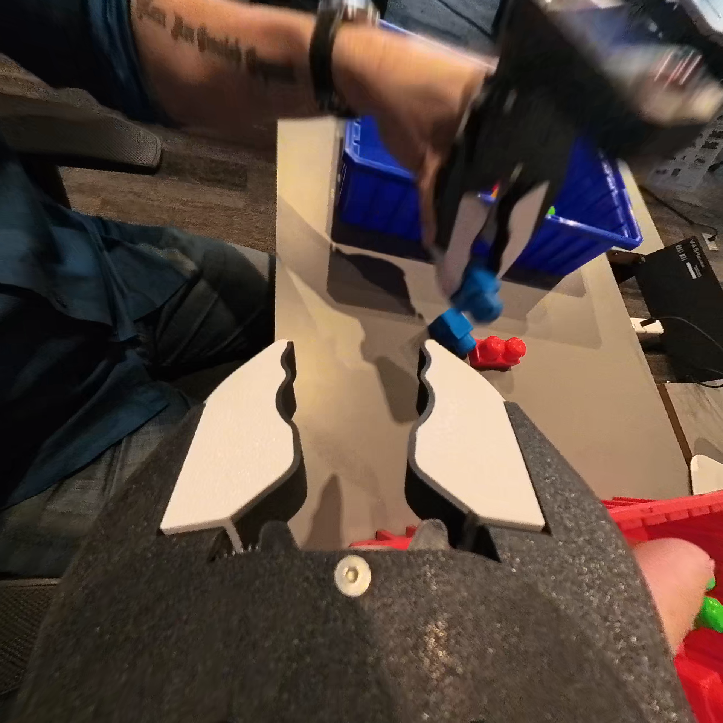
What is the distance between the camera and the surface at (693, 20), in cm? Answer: 139.0 centimeters
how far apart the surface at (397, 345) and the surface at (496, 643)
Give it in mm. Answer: 340 millimeters
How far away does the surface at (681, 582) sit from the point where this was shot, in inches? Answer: 3.7 inches
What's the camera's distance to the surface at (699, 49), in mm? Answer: 1491 millimeters
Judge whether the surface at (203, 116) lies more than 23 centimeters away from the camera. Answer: yes
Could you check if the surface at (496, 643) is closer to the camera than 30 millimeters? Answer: no
